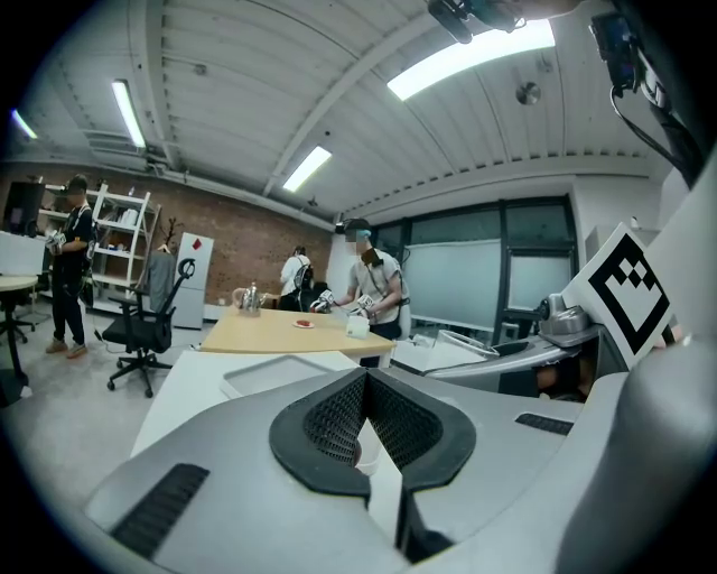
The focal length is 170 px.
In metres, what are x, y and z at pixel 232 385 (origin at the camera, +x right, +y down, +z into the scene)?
(-0.298, 0.227, 0.296)

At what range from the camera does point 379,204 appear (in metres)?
3.023

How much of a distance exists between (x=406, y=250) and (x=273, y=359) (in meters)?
2.837

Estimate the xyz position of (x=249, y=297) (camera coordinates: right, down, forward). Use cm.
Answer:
(-78.9, 8.5, 104.1)

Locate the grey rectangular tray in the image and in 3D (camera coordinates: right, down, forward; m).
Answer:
(285, 371), at (-0.224, 0.247, 0.429)

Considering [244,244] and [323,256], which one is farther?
[323,256]

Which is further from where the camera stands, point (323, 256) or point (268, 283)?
point (323, 256)

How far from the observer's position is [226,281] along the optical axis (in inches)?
107.12

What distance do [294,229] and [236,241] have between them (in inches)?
49.19

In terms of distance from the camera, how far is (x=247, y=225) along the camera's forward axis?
2894 mm

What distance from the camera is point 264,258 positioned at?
3191mm

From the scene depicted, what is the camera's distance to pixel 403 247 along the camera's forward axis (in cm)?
300.8

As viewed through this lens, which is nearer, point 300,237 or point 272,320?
point 272,320

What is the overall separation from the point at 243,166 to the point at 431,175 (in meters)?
3.066

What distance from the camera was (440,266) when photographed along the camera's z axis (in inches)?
97.23

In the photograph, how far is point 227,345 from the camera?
0.523m

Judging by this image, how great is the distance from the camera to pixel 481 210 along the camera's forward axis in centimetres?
208.7

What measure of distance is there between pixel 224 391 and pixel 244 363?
172 mm
